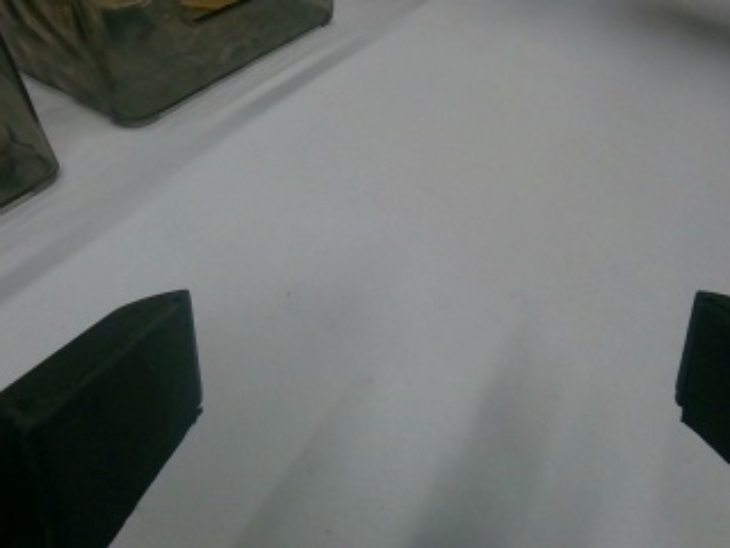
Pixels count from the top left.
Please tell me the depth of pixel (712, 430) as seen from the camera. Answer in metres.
The estimated depth of pixel (712, 430) from the camera is 0.078 metres.
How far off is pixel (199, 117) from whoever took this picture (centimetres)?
Along the camera's viewing axis, pixel (199, 117) is 21.9 centimetres out.
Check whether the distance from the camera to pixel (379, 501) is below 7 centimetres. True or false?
False
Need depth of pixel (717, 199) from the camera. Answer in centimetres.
The range from the camera to pixel (717, 199) is 22.4 centimetres.
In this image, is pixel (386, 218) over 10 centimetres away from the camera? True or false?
True
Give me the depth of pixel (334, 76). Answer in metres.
Pixel (334, 76) is at a depth of 0.253 metres.
